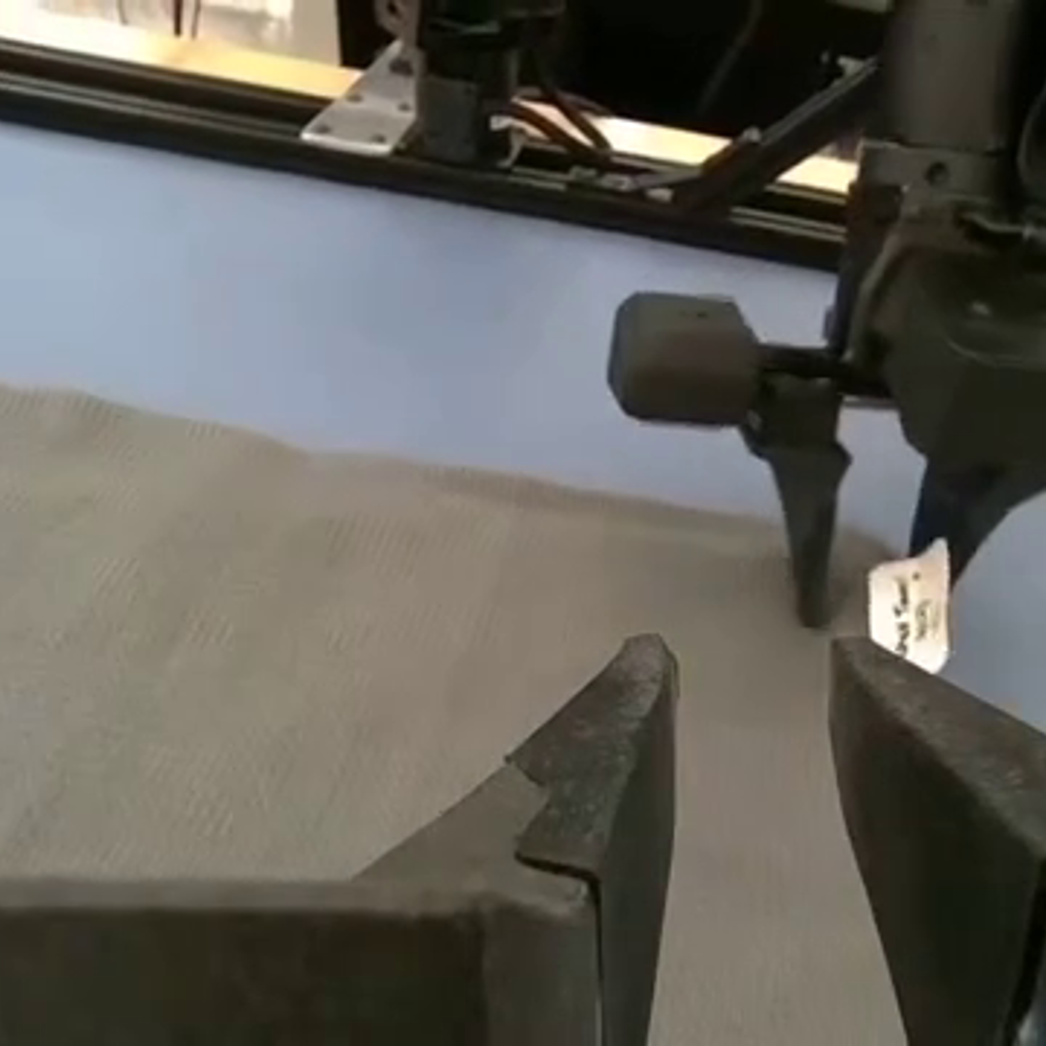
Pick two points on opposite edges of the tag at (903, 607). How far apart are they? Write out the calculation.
Real size: about 2.8 cm
Edges: (867, 607), (948, 607)
Apparent size = 948 - 867 = 81 px
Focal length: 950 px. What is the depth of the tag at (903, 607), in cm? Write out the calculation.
Distance from the camera = focal length * real size / apparent size = 950 * 2.8 / 81 = 32.8 cm
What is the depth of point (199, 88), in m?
0.579
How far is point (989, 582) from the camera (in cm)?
37.9
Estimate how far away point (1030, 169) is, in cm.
24.6
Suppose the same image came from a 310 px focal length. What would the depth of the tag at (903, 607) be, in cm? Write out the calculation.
Distance from the camera = focal length * real size / apparent size = 310 * 2.8 / 81 = 10.7 cm
